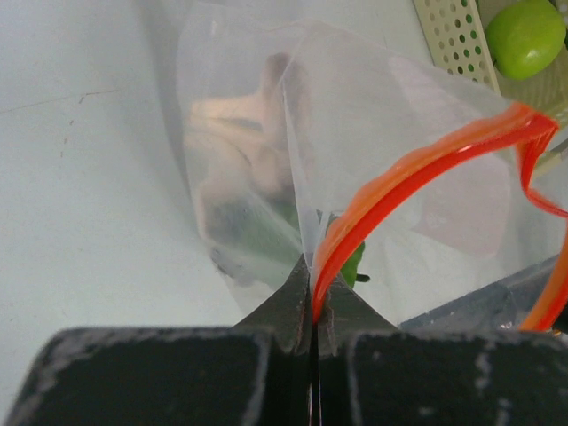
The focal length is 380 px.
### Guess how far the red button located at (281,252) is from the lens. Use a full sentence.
This photo doesn't show any red button.

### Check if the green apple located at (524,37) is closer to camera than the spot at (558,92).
Yes.

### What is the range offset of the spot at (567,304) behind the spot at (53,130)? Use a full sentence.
How much farther the spot at (567,304) is than the spot at (53,130) from the camera: 150 mm.

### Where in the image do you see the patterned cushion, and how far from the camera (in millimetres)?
I don't see any patterned cushion in this image.

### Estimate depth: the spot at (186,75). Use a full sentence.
The spot at (186,75) sits 339 mm from the camera.

